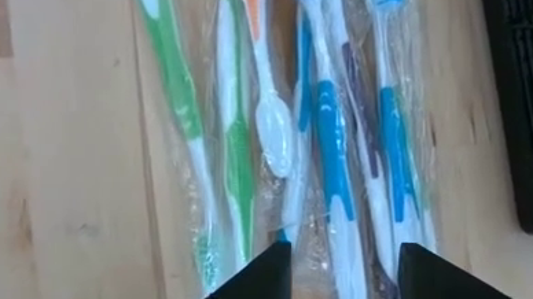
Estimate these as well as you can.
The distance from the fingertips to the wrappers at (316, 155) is 86 mm.
